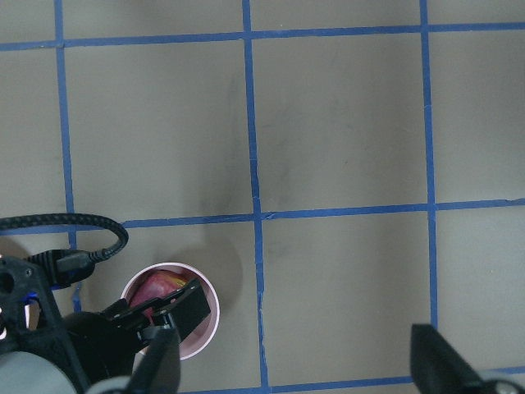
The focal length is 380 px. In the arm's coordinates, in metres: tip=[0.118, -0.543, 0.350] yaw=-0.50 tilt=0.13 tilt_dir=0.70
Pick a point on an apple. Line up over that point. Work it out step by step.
Apple: pixel (161, 282)
Going straight down, the gripper lands at: (264, 246)
Error right in the image ≈ -0.128 m
Error up in the image ≈ -0.037 m
Image right, in the arm's axes = (cos(yaw), sin(yaw)) = (cos(-0.50), sin(-0.50)) = (0.878, -0.479)
Image up, in the arm's axes = (-sin(yaw), cos(yaw)) = (0.479, 0.878)
Move = error right × image right + error up × image up = -0.128 × (0.878, -0.479) + (-0.037) × (0.479, 0.878) = (-0.130, 0.029) m
Goal = tip + move = (0.118, -0.543) + (-0.130, 0.029) = (-0.012, -0.514) m
Length of the move = √((-0.130)² + 0.029²) = 0.133 m
Already lined up (within 0.02 m)? 0.133 ≥ 0.02, so no
